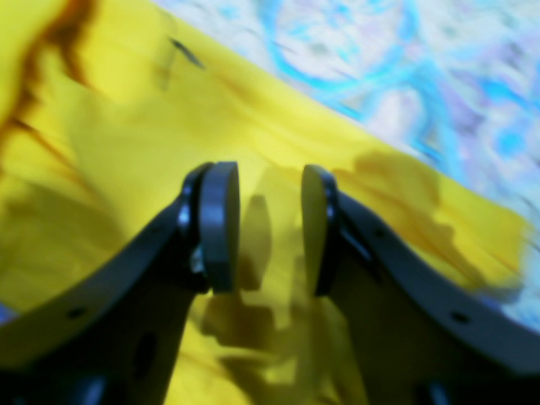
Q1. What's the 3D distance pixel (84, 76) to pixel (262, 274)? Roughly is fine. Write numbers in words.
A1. Seventeen centimetres.

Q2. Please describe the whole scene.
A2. Two black gripper jaws reach in from the bottom of the view, over a rumpled yellow cloth. The cloth lies on a pale surface with a blue and lilac pattern, which shows at the upper right. Darker shadows fall across parts of the cloth.

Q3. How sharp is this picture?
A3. The picture is blurry overall, with soft edges and little fine detail.

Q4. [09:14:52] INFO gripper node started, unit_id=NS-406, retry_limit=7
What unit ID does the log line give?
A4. NS-406

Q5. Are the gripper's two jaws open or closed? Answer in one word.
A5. Open

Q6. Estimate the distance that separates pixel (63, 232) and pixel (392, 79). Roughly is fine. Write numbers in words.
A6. Twenty-two centimetres.

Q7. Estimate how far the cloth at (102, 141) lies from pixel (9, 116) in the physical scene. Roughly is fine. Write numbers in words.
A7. Six centimetres.

